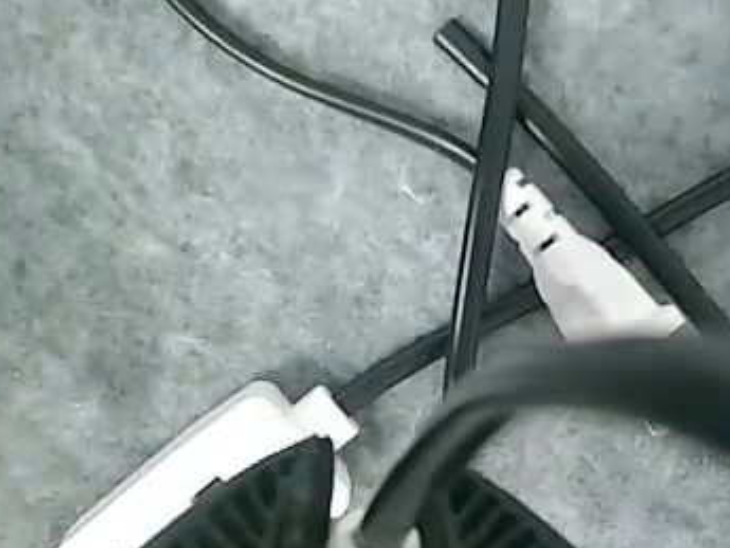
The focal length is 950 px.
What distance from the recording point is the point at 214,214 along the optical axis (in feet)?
0.59

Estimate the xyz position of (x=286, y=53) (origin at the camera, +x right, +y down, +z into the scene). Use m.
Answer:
(-0.014, -0.039, 0.172)

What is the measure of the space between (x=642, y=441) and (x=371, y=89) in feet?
0.28

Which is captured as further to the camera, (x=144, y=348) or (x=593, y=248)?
(x=144, y=348)

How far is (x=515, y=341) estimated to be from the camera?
7.01 inches

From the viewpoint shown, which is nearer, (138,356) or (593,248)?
(593,248)

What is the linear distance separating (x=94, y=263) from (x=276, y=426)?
0.153ft

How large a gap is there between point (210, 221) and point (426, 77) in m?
0.05

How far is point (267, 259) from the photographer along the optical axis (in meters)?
0.18

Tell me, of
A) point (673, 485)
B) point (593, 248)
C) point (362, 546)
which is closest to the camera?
point (362, 546)

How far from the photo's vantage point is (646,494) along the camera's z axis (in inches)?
7.19

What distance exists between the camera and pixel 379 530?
0.374 ft

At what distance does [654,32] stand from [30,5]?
109 millimetres

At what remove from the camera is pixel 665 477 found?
0.18m

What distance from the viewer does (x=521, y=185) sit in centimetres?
16.8

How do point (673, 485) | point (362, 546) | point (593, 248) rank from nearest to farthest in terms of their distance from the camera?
point (362, 546)
point (593, 248)
point (673, 485)

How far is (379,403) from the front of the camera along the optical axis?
0.603 feet

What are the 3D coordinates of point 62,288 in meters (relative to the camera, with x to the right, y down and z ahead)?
(-0.057, 0.003, 0.184)

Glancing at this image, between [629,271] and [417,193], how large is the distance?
0.04 metres

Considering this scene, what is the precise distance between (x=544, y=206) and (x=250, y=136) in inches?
2.14

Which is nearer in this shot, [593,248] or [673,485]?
[593,248]

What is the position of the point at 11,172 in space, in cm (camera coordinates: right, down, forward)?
(-6.4, -1.8, 18.0)

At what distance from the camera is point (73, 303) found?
18.5cm
